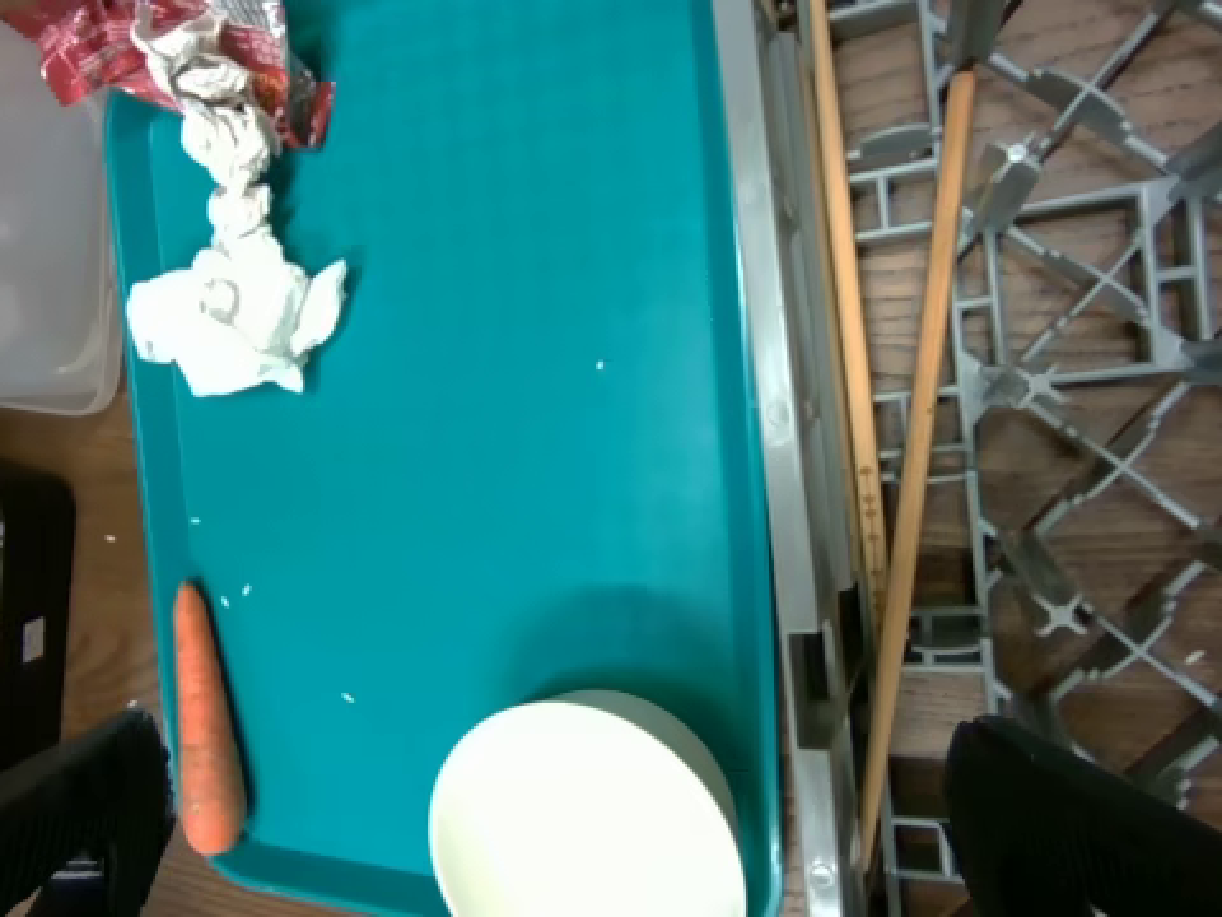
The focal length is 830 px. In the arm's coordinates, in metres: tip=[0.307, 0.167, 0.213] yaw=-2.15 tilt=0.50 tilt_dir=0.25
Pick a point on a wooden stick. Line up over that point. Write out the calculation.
Wooden stick: pixel (958, 118)
Spot straight below the gripper: (790, 500)
Offset right in the image: about 0.048 m
Offset up in the image: about 0.122 m
Image right, in the arm's axes = (cos(yaw), sin(yaw)) = (cos(-2.15), sin(-2.15)) = (-0.547, -0.837)
Image up, in the arm's axes = (-sin(yaw), cos(yaw)) = (0.837, -0.547)
Move = offset right * image right + offset up * image up = 0.048 * (-0.547, -0.837) + 0.122 * (0.837, -0.547) = (0.076, -0.107) m
Goal = tip + move = (0.307, 0.167) + (0.076, -0.107) = (0.383, 0.060) m
Distance to move = sqrt(0.076^2 + (-0.107)^2) = 0.131 m
Lined up already (within 0.02 m)? 0.131 >= 0.02, so no
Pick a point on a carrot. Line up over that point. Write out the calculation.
Carrot: pixel (212, 765)
Spot straight below the gripper: (790, 500)
Offset right in the image: about -0.263 m
Offset up in the image: about -0.144 m
Image right, in the arm's axes = (cos(yaw), sin(yaw)) = (cos(-2.15), sin(-2.15)) = (-0.547, -0.837)
Image up, in the arm's axes = (-sin(yaw), cos(yaw)) = (0.837, -0.547)
Move = offset right * image right + offset up * image up = -0.263 * (-0.547, -0.837) + (-0.144) * (0.837, -0.547) = (0.023, 0.299) m
Goal = tip + move = (0.307, 0.167) + (0.023, 0.299) = (0.330, 0.466) m
Distance to move = sqrt(0.023^2 + 0.299^2) = 0.300 m
Lined up already (within 0.02 m)? 0.300 >= 0.02, so no
